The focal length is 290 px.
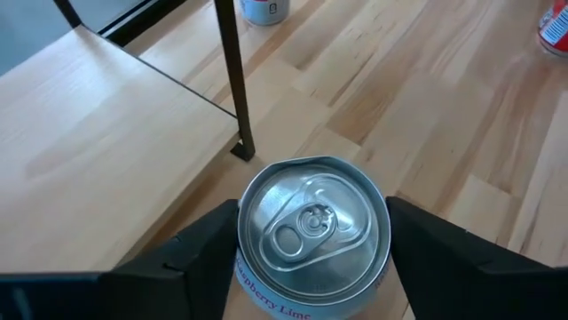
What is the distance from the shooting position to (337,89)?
28.4 centimetres

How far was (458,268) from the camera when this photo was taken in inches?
2.58

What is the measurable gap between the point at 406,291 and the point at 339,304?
0.021m

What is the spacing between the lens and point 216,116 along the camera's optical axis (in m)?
0.215

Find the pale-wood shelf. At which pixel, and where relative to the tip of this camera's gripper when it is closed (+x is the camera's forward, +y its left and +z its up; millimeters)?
(98, 143), offset (96, 146, 33)

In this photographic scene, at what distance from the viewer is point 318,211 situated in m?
0.104

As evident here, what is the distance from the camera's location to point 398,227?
9.2 cm

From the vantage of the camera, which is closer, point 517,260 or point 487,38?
point 517,260

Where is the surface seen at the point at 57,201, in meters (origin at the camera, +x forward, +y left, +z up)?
(0.187, 0.150, -0.025)

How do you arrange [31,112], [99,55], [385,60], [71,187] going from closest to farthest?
[71,187] < [31,112] < [99,55] < [385,60]

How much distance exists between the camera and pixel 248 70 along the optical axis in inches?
11.66

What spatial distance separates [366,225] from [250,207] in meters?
0.042

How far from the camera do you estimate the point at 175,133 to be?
209 millimetres

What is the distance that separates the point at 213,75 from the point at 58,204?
17.6cm

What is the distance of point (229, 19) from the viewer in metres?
0.133

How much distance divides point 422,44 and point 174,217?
305 millimetres

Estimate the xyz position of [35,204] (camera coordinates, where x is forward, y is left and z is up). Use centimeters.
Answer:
(18.6, 16.3, -2.7)

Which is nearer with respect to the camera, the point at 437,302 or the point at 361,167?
the point at 437,302
